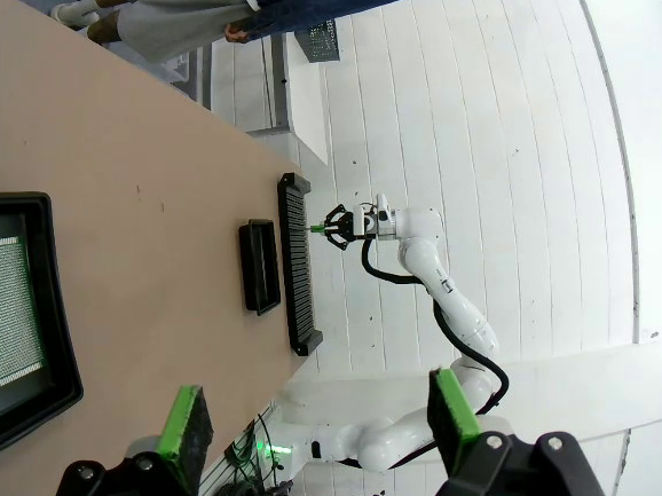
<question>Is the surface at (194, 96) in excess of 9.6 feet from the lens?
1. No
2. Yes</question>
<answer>1. No</answer>
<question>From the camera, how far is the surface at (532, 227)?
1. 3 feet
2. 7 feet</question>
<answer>2. 7 feet</answer>
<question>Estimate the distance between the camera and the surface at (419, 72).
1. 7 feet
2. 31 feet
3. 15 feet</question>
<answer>1. 7 feet</answer>
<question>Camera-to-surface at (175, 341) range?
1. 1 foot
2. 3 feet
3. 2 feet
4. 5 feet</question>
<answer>3. 2 feet</answer>
